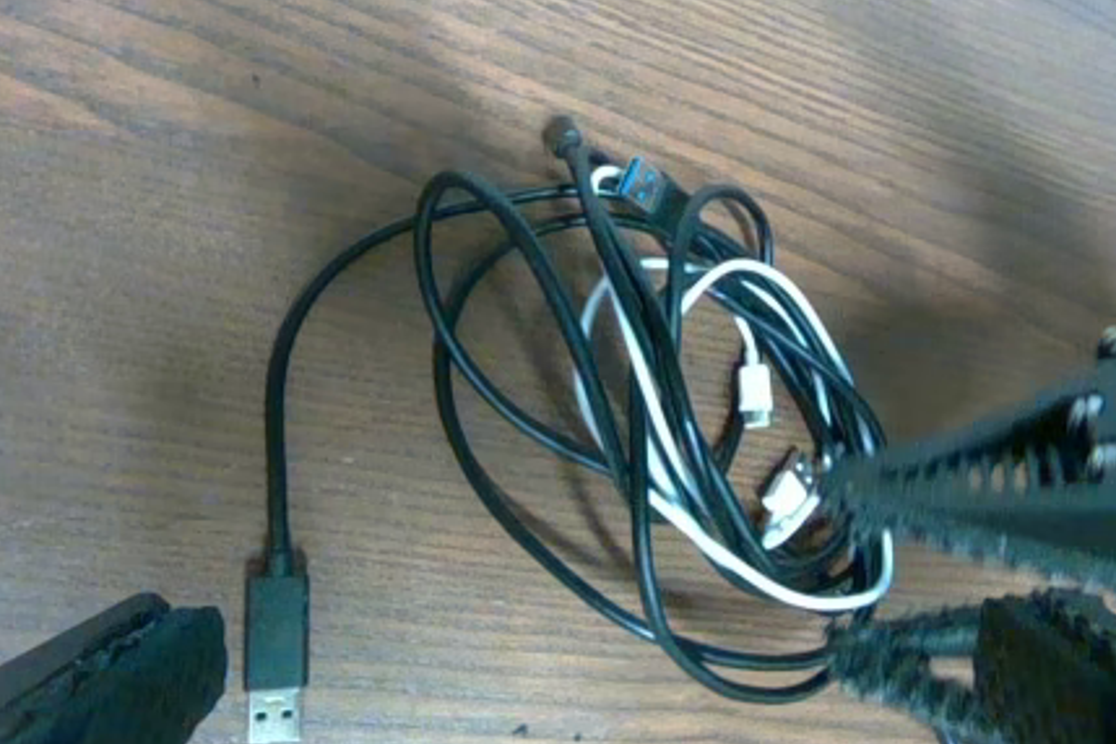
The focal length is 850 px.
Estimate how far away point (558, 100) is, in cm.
29.4
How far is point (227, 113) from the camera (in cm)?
24.4
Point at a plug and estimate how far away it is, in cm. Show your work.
Position in the image: (277, 594)
Edges: (277, 571), (277, 742)
Apparent size = 742 - 571 = 171 px
Physical size ≈ 4.2 cm
Distance = focal length × physical size / apparent size = 850 × 4.2 / 171 = 20.9 cm
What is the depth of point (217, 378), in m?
0.22
